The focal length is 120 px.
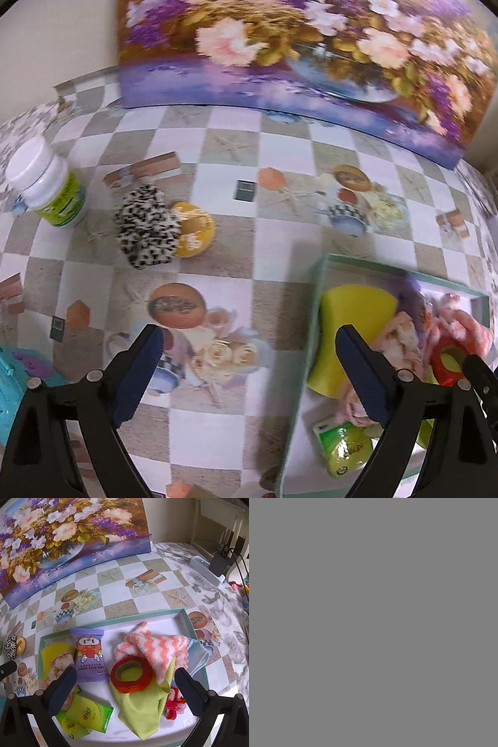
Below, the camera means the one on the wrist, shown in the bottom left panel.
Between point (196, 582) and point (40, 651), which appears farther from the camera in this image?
point (196, 582)

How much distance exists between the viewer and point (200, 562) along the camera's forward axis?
261 mm

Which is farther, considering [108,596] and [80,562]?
[80,562]

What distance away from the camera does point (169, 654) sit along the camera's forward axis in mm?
131

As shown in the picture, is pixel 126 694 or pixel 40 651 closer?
pixel 126 694

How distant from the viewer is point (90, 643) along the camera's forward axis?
17.7 centimetres

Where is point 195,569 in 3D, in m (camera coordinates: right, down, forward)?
(0.211, -0.165, 0.284)

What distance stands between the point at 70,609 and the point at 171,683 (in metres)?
0.259

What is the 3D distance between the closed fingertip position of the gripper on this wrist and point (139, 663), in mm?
34

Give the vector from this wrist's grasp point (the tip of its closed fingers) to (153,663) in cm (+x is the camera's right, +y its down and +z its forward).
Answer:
(3.3, 0.0, 0.3)

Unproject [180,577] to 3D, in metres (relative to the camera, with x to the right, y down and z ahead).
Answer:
(0.145, -0.122, 0.272)

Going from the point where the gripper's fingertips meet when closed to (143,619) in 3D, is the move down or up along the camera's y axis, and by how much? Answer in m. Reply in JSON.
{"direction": "up", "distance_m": 0.052}

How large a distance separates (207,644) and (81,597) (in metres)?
0.300

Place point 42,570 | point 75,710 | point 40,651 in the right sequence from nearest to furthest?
point 75,710, point 40,651, point 42,570

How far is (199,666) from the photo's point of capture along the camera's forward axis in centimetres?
13.6

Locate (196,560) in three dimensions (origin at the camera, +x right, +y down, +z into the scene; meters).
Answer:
(0.210, -0.188, 0.267)

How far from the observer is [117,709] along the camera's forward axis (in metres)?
0.154

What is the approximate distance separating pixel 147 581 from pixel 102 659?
20.6 centimetres

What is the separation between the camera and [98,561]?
328 mm

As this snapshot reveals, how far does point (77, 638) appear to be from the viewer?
0.177 m

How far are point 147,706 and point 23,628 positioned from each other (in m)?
0.387

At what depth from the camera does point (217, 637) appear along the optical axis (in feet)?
0.614

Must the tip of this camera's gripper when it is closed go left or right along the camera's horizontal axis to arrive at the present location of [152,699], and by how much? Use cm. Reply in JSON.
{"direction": "right", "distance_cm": 3.4}

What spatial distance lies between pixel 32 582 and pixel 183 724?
21.92 inches

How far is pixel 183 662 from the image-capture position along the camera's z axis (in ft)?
0.465

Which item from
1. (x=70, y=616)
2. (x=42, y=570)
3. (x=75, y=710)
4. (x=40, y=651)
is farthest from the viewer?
(x=42, y=570)

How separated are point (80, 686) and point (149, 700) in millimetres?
126
